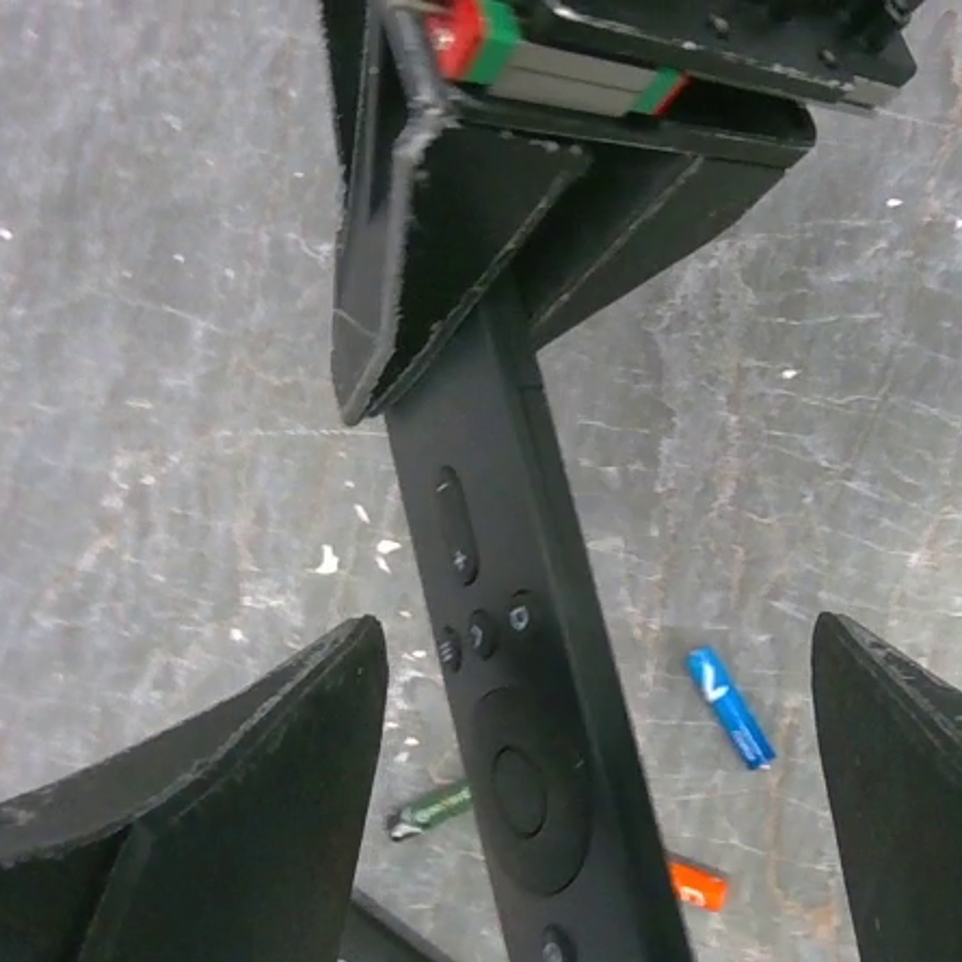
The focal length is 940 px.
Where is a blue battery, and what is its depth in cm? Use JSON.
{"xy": [712, 679], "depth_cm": 30.6}
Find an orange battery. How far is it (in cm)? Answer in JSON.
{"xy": [705, 885], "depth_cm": 29.7}
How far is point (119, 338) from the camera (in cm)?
39.7
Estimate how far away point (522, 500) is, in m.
0.139
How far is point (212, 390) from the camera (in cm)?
38.1
